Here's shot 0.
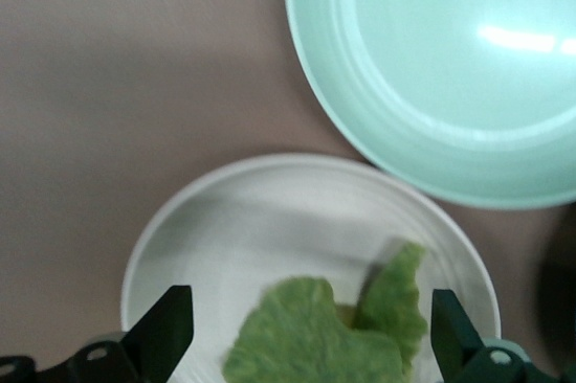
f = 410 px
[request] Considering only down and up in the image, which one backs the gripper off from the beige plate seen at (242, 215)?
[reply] down
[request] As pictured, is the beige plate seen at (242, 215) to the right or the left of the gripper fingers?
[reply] left
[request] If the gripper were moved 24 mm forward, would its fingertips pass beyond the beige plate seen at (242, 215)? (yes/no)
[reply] no
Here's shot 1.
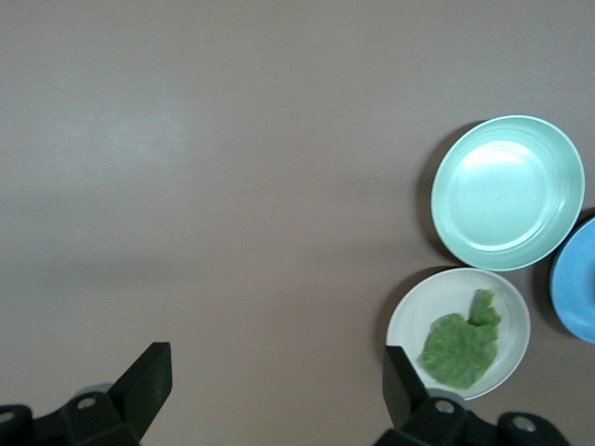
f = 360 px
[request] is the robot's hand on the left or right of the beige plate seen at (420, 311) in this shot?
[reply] left
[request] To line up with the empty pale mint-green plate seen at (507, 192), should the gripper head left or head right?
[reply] right
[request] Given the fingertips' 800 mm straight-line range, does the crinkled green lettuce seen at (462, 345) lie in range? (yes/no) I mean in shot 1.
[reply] yes
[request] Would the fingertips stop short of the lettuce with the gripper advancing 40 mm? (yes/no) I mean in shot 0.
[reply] yes
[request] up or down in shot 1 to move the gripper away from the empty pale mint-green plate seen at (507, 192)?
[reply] down
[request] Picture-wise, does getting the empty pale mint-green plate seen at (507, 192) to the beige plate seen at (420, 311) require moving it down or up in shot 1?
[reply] down
